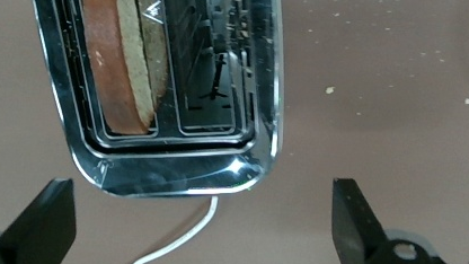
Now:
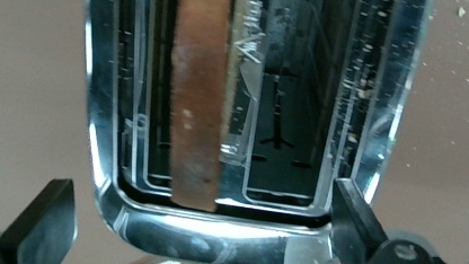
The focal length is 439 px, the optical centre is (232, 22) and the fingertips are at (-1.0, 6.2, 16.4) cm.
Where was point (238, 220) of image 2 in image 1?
[180, 152]
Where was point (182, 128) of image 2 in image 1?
[98, 65]
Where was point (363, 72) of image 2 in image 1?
[239, 16]
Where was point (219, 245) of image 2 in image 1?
[172, 176]
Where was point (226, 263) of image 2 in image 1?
[181, 189]
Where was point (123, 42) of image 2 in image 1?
[66, 29]
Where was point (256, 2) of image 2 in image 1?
out of view
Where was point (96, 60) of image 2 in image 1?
[49, 45]
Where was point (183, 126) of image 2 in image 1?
[98, 64]
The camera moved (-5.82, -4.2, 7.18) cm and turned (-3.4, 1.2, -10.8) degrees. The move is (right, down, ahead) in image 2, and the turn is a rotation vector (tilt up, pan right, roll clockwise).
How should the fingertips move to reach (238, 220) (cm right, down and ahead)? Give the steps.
Same point in image 1: (180, 152)
Lens distortion: small
Without the rotation = (180, 152) rotated by (3.4, -1.2, 10.8) degrees = (151, 112)
Shift in y = 112 - 220 = -108 px
Pixels from centre = 112 - 22 = 90 px
Depth = (focal length * move down - pixels from centre * move ahead) / shift = (439 * (-4.2) - 90 * 7.18) / (-108) = (-1843.8 - 646.2) / (-108) = -2490 / (-108) = 23.1 cm
Right of the camera = (x - centre x) * depth / focal length = (238 - 232) * 23.1 / 439 = 0.3 cm
Down from the camera = (y - centre y) * depth / focal length = (220 - 22) * 23.1 / 439 = 10.4 cm
From the fingertips = (right, down, depth) - fingertips = (0.3, 10.4, 23.1) - (-1.0, 6.2, 16.4) = (1.3, 4.2, 6.7) cm
Between the fingers? no
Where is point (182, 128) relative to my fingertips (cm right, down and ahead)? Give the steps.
Same point in image 1: (98, 65)
Lens distortion: small
Without the rotation = (98, 65) rotated by (3.4, -1.2, 10.8) degrees = (85, 12)
Shift in y = 12 - 128 = -116 px
Pixels from centre = 12 - 22 = -10 px
Depth = (focal length * move down - pixels from centre * move ahead) / shift = (439 * (-4.2) - (-10) * 7.18) / (-116) = (-1843.8 - (-71.8)) / (-116) = -1772 / (-116) = 15.3 cm
Right of the camera = (x - centre x) * depth / focal length = (182 - 232) * 15.3 / 439 = -1.7 cm
Down from the camera = (y - centre y) * depth / focal length = (128 - 22) * 15.3 / 439 = 3.7 cm
From the fingertips = (right, down, depth) - fingertips = (-1.7, 3.7, 15.3) - (-1.0, 6.2, 16.4) = (-0.7, -2.5, -1.1) cm
Between the fingers? no
